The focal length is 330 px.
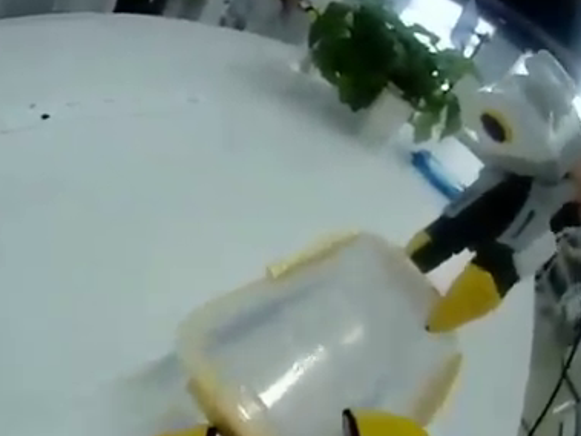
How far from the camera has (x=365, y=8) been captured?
504 millimetres

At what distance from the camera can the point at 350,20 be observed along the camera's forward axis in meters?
0.52

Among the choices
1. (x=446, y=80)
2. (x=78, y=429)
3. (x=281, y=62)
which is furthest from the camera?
(x=281, y=62)

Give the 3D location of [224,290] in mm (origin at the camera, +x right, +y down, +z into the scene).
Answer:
(-46, 51, 222)

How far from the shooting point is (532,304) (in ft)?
1.79

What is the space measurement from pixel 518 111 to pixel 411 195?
39.5cm

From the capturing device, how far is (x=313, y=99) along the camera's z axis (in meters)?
0.69

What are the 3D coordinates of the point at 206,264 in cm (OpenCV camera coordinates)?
(-6.2, 3.3, 23.1)

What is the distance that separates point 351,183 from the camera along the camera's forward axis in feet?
1.48

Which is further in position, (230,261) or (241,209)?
(241,209)

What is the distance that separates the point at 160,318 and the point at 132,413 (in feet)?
0.21

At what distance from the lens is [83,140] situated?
26.4 centimetres

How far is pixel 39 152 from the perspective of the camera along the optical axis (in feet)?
0.74

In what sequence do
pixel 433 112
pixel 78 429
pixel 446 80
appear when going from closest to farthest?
pixel 78 429, pixel 446 80, pixel 433 112

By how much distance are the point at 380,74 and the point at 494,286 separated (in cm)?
48.9

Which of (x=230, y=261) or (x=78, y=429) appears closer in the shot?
(x=78, y=429)

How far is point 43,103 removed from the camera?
0.28m

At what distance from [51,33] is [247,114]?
474 mm

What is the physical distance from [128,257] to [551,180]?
290mm

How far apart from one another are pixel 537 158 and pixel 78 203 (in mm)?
322

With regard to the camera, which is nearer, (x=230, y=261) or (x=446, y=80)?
(x=230, y=261)

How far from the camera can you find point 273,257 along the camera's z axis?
0.27m

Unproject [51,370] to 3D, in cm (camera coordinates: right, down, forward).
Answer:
(-12.9, 7.6, 12.5)
